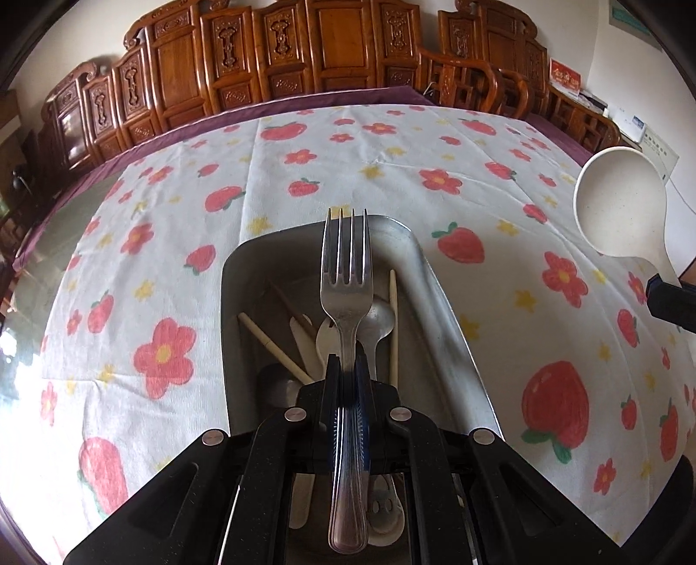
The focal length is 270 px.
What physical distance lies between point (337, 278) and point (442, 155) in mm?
301

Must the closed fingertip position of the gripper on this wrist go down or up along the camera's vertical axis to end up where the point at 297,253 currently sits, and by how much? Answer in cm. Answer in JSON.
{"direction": "up", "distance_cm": 6.4}

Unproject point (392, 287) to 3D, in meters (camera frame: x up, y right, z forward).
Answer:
(0.006, 0.033, 0.194)

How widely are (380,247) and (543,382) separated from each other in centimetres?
16.7

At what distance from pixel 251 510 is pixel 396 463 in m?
0.04

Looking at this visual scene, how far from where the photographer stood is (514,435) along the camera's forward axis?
0.14 meters

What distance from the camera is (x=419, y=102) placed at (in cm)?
76.1

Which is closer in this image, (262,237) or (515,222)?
(262,237)

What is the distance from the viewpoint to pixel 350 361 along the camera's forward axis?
119 mm

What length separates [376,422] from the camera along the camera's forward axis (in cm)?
7.7

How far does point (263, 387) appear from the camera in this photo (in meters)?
0.16

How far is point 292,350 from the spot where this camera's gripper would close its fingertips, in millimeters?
58

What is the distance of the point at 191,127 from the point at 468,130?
974mm

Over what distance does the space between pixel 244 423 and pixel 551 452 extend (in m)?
0.21

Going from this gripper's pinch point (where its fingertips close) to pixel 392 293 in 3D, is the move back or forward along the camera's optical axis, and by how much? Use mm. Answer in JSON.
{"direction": "forward", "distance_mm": 62}

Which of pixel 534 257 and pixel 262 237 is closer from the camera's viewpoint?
pixel 262 237

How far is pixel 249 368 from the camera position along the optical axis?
15.5 cm

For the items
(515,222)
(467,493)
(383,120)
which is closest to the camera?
(467,493)

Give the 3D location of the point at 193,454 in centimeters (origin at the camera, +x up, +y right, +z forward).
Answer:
(-4.5, -4.3, 5.6)

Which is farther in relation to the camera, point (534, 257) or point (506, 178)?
point (506, 178)

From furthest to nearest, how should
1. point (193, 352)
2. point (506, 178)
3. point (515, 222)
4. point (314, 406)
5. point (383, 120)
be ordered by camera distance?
point (383, 120)
point (506, 178)
point (515, 222)
point (193, 352)
point (314, 406)

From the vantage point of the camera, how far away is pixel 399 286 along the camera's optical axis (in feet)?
0.67

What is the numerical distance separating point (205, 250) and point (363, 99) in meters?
0.88

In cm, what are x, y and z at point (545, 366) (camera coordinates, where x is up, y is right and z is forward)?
(-5.7, 15.8, 16.5)

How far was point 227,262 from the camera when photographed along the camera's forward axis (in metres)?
0.15

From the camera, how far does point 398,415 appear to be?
78 millimetres

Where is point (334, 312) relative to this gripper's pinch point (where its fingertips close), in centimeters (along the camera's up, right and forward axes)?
(2.6, -0.6, 0.5)
